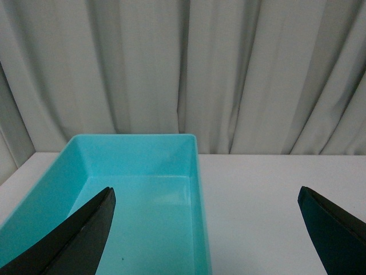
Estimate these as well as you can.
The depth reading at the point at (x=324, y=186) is 475 millimeters.
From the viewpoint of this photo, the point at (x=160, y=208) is 418 millimeters away.
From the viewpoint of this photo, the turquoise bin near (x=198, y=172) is 350 millimeters away.
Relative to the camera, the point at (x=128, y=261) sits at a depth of 332 millimeters.
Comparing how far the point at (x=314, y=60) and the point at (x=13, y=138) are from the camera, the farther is the point at (x=13, y=138).
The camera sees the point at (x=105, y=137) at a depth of 445 millimeters.
